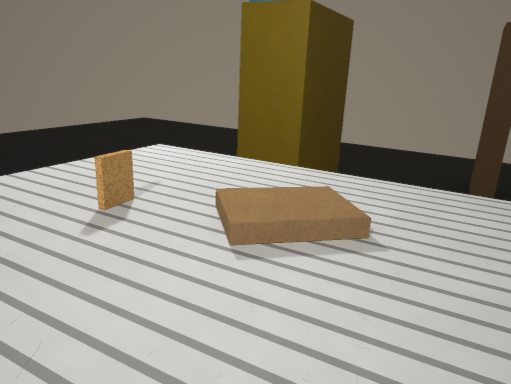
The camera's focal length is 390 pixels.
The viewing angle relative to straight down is 73 deg.
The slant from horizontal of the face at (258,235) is 90 deg.
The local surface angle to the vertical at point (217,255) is 90 deg.
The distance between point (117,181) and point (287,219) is 18.2 cm.
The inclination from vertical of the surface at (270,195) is 90 deg.
